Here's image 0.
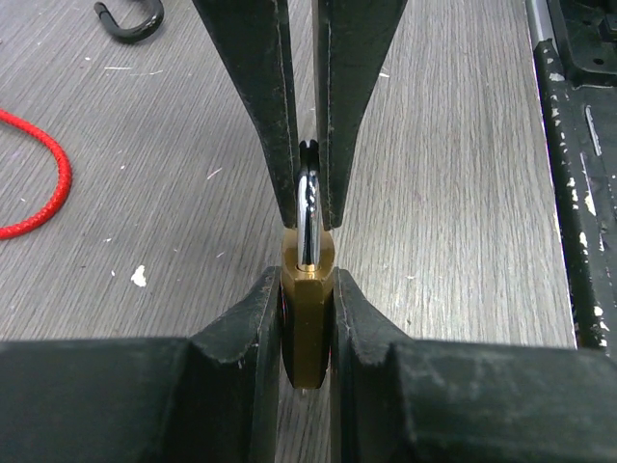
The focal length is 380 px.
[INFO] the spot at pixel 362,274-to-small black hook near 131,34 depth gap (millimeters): 77
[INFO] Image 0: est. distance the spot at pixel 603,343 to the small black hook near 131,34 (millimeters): 313
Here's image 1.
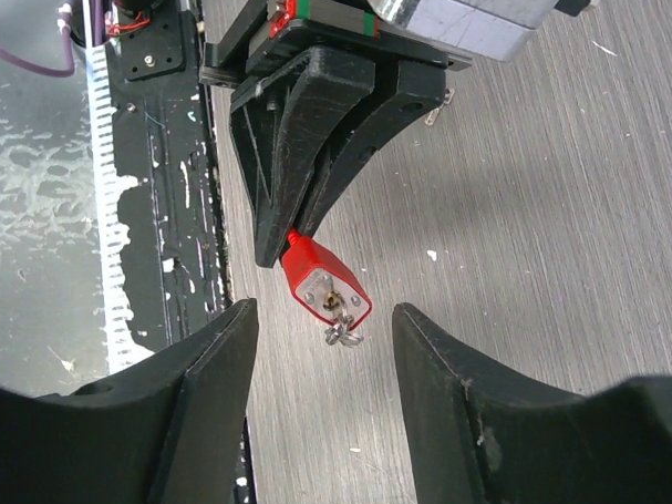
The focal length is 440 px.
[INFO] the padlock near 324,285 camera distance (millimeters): 165
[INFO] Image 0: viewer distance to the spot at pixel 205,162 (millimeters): 204
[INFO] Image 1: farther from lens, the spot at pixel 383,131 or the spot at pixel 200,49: spot at pixel 200,49
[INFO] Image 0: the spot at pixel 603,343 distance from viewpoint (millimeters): 155
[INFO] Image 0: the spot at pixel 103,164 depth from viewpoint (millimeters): 204
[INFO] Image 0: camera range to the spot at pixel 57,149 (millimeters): 202
